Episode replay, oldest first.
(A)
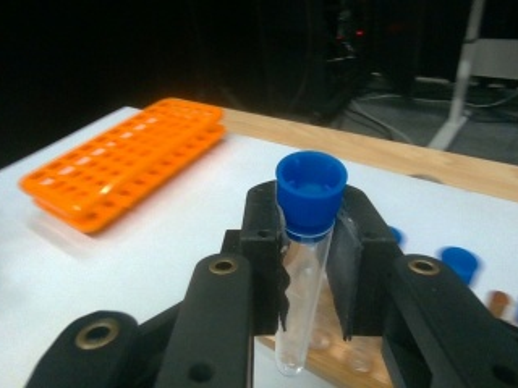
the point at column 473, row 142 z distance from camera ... 1.48 m.
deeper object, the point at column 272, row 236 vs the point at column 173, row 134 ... The point at column 173, row 134.
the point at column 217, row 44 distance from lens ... 1.59 m.
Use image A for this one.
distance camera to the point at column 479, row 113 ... 1.65 m.
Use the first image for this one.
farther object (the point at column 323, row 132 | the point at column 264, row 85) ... The point at column 264, row 85.
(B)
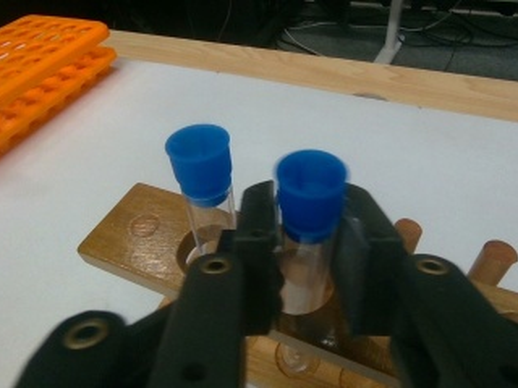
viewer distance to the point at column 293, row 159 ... 0.07 m.
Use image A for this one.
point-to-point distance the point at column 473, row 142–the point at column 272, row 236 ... 1.70 m.
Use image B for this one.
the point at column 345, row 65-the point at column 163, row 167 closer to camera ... The point at column 163, row 167.
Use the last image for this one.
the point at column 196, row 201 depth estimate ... 0.10 m.
